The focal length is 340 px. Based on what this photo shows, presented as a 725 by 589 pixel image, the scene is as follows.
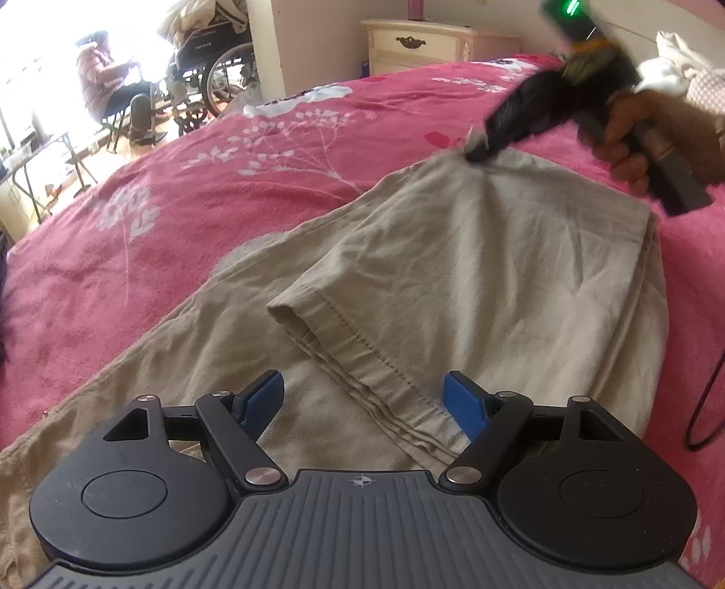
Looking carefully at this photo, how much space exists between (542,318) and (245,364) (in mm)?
162

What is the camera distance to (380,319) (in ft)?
0.543

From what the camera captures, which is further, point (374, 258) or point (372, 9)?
point (372, 9)

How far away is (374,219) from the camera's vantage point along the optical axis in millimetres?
220

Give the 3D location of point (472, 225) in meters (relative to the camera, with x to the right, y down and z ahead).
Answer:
(0.071, -0.048, 0.211)

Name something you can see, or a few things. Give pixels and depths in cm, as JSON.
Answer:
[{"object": "pink bed", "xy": [135, 253], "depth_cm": 24.2}]

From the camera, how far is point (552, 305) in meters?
0.175

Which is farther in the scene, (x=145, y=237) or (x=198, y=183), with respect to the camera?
(x=198, y=183)

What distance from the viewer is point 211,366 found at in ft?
0.539

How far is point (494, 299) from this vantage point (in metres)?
0.177

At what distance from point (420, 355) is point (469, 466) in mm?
94

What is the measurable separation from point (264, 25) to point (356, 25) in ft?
1.314

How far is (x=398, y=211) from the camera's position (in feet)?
0.722

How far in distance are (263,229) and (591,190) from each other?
0.294m

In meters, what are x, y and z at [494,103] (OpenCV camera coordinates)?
(0.202, -0.304, 0.438)

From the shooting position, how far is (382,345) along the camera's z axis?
0.515ft

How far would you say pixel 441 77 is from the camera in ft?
1.706

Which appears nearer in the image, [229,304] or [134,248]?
[229,304]
